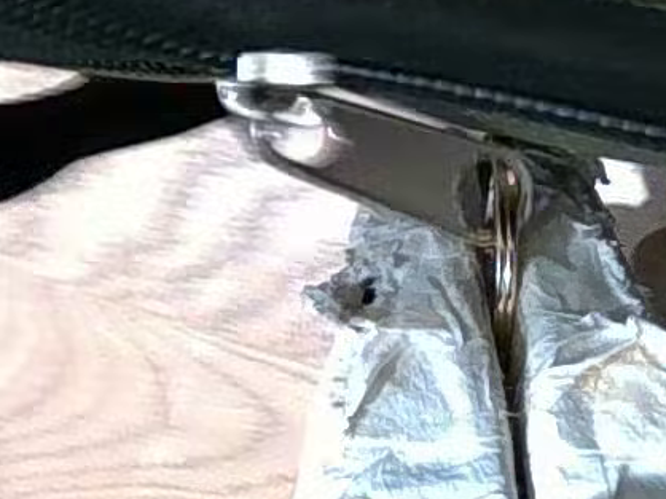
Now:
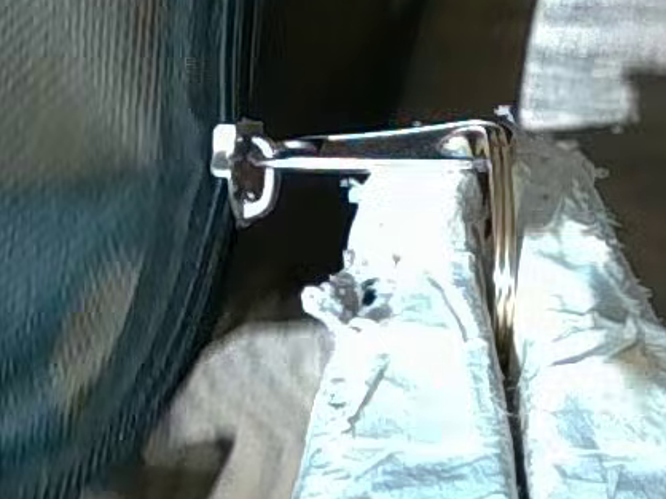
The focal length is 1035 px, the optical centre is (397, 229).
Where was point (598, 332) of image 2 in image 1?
on the gripper
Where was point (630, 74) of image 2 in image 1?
out of view
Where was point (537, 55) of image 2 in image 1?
out of view
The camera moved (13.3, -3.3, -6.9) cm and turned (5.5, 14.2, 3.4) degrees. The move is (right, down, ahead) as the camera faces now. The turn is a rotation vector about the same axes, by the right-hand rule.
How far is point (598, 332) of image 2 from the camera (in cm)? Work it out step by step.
In image 1: it moves with the camera, so can't triangulate
Depth: about 9.1 cm
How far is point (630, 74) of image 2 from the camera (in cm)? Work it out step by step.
In image 1: out of view, so can't triangulate
Depth: about 27.7 cm
